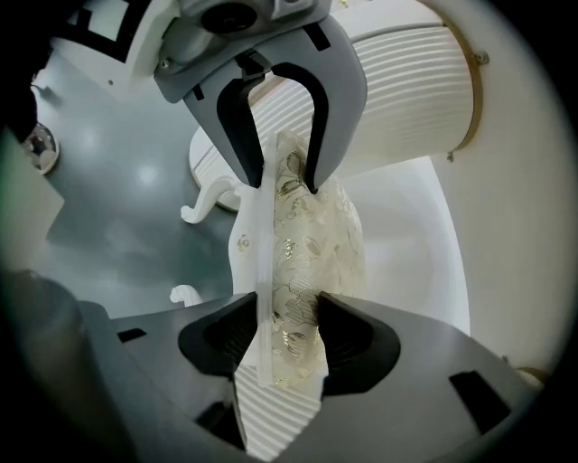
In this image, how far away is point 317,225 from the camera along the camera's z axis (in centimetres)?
10.3

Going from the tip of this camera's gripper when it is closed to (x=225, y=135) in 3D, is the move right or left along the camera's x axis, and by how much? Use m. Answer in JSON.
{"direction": "left", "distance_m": 0.038}

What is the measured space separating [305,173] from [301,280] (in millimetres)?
80

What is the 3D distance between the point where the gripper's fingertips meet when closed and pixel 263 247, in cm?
4.3

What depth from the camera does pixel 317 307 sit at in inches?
3.38

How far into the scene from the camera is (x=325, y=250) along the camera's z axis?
0.339 feet

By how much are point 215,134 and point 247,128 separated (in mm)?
27

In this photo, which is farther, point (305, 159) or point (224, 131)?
point (305, 159)

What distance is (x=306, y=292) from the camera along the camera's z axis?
87 millimetres

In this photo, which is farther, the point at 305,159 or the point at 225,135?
the point at 305,159

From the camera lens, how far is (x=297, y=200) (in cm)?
10.0

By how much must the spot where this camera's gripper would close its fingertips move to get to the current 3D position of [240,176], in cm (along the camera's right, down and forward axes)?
(-3.7, -9.9, 0.6)

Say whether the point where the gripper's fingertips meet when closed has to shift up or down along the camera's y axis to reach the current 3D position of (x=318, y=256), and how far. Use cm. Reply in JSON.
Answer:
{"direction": "up", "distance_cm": 3.3}

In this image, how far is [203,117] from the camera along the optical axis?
67 mm

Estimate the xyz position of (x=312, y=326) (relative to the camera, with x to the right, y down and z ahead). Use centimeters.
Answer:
(1.5, 6.9, 8.3)

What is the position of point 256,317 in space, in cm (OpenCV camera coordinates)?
(-2.5, 6.3, 8.5)

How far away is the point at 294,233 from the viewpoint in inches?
3.77

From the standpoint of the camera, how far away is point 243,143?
88 mm

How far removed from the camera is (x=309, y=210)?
102 millimetres

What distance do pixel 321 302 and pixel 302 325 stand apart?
2.0 centimetres

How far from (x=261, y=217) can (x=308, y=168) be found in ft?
0.168

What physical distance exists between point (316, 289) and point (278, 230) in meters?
0.050

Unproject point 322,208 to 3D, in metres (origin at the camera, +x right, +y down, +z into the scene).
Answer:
(0.027, -0.017, 0.111)

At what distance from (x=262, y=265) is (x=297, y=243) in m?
0.029
